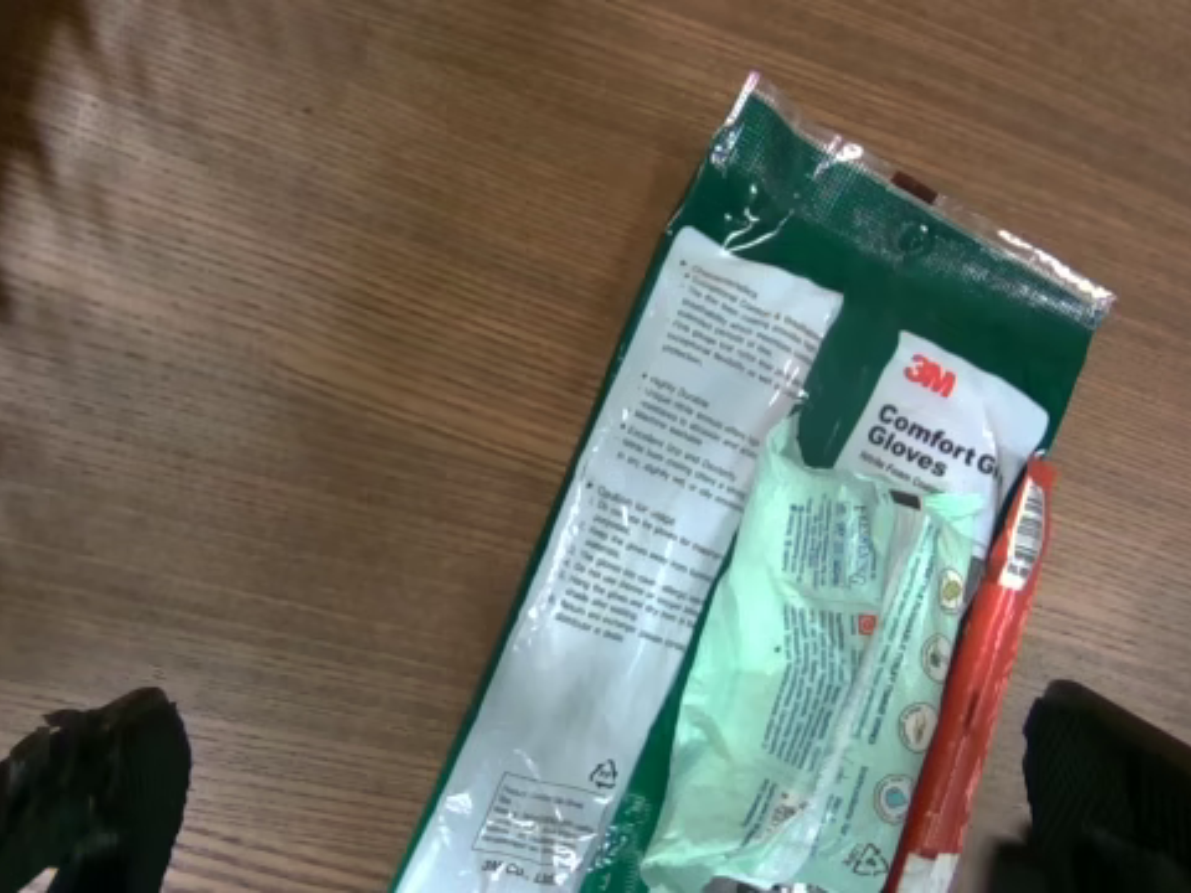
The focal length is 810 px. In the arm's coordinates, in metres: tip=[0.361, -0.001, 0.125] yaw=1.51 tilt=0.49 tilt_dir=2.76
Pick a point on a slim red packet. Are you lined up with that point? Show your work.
Slim red packet: at (993, 628)
Where the gripper would land: (528, 578)
Gap right in the picture ≈ 0.137 m
Gap up in the picture ≈ -0.017 m
Picture right, in the arm's axes = (cos(yaw), sin(yaw)) = (cos(1.51), sin(1.51)) = (0.061, 0.998)
Picture up, in the arm's axes = (-sin(yaw), cos(yaw)) = (-0.998, 0.061)
Move = gap right × picture right + gap up × picture up = 0.137 × (0.061, 0.998) + (-0.017) × (-0.998, 0.061) = (0.025, 0.136) m
Target = tip + move = (0.361, -0.001) + (0.025, 0.136) = (0.386, 0.135) m
Length of the move = √(0.025² + 0.136²) = 0.138 m
Lined up (within 0.02 m)? 0.138 ≥ 0.02, so no
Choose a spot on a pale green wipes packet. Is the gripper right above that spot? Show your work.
Pale green wipes packet: at (812, 695)
Where the gripper would land: (528, 578)
Gap right in the picture ≈ 0.069 m
Gap up in the picture ≈ -0.026 m
Picture right, in the arm's axes = (cos(yaw), sin(yaw)) = (cos(1.51), sin(1.51)) = (0.061, 0.998)
Picture up, in the arm's axes = (-sin(yaw), cos(yaw)) = (-0.998, 0.061)
Move = gap right × picture right + gap up × picture up = 0.069 × (0.061, 0.998) + (-0.026) × (-0.998, 0.061) = (0.030, 0.067) m
Target = tip + move = (0.361, -0.001) + (0.030, 0.067) = (0.391, 0.066) m
Length of the move = √(0.030² + 0.067²) = 0.073 m
Lined up (within 0.02 m)? 0.073 ≥ 0.02, so no
